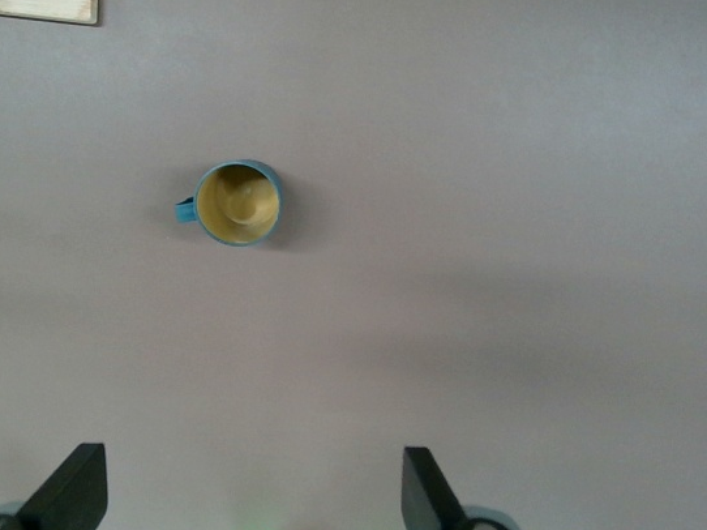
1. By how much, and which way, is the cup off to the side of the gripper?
Left by 2.0 in.
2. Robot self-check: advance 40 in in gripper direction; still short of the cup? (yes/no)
No.
